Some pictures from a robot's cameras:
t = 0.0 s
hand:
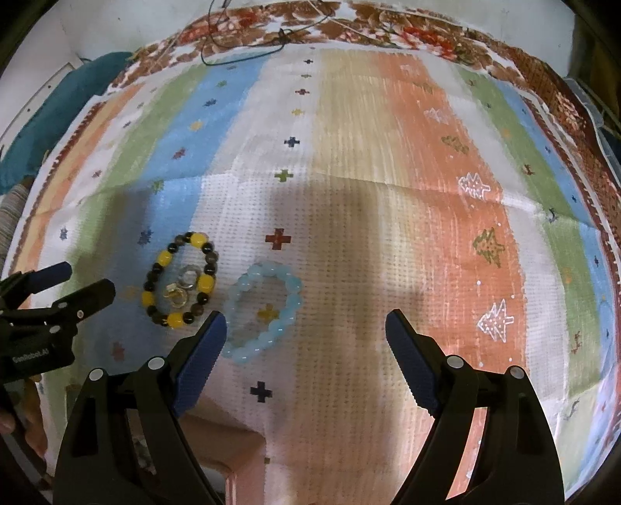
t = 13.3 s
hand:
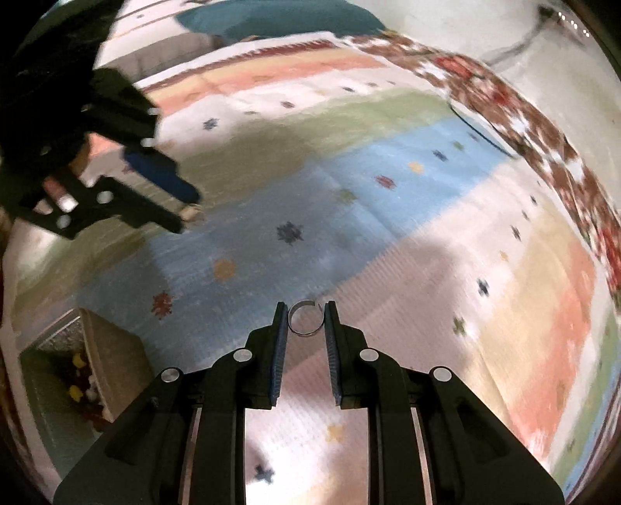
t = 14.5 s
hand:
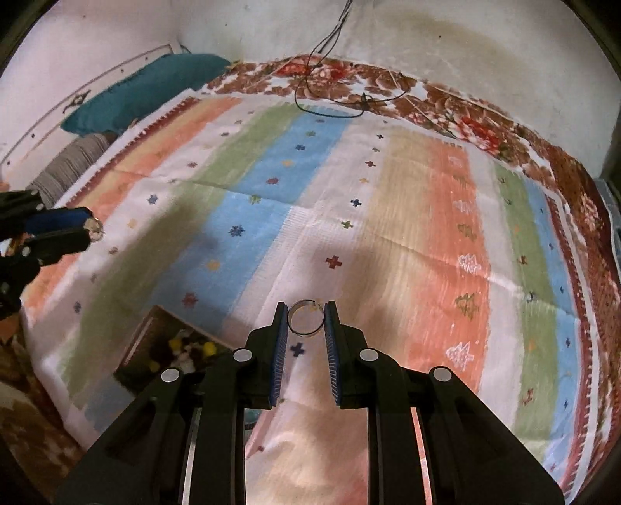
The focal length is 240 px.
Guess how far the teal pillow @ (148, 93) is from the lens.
53.3 cm
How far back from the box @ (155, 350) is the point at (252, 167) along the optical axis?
20.7 cm
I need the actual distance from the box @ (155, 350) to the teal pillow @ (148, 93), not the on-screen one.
82.6 cm
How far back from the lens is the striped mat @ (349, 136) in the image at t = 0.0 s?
22.7 cm
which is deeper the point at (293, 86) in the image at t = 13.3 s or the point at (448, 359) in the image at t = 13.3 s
the point at (293, 86) in the image at t = 13.3 s
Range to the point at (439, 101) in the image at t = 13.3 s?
35.2 cm
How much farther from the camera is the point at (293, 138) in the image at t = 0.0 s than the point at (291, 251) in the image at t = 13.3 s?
4.8 cm
